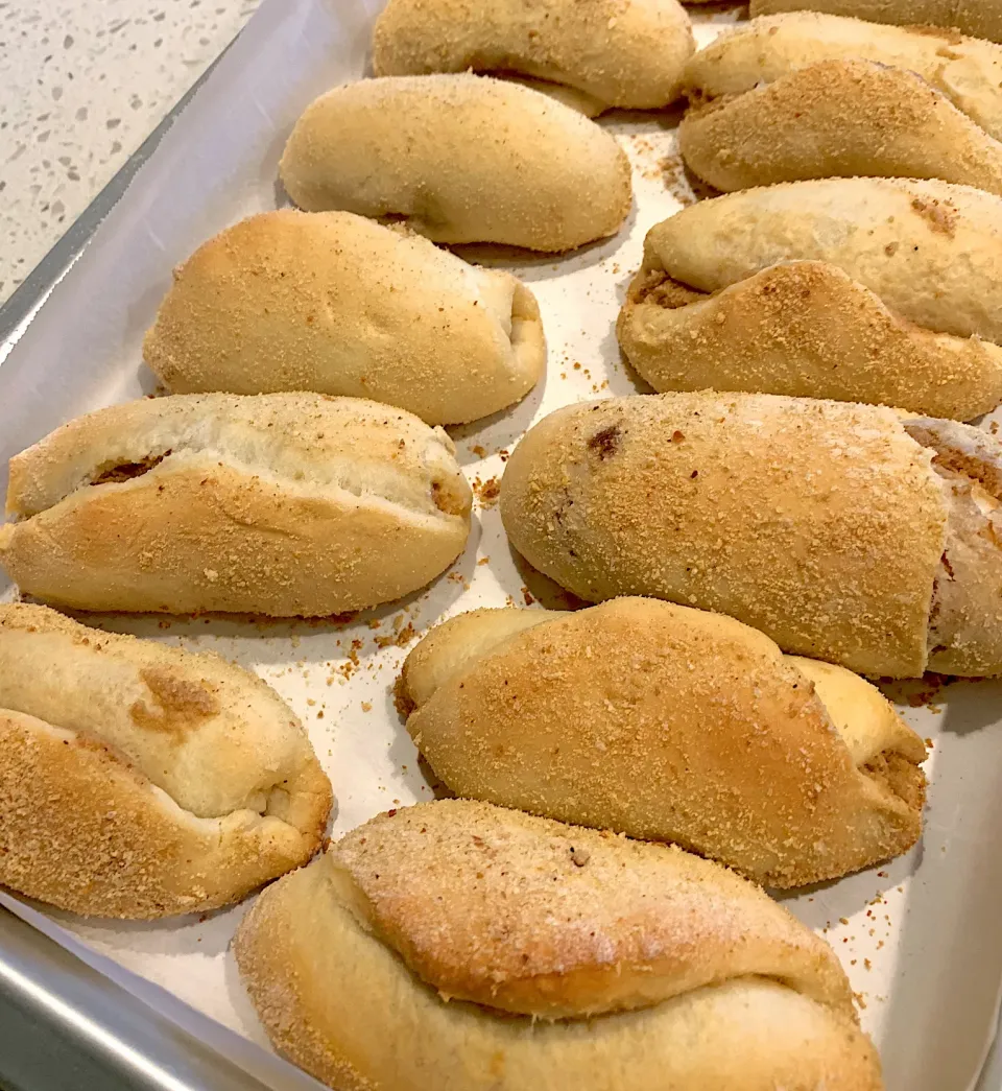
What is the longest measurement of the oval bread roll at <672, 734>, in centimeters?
It's 12 cm long.

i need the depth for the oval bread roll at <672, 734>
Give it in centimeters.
Around 33 cm.

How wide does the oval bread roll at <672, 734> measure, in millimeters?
About 53 mm, judging by the image.

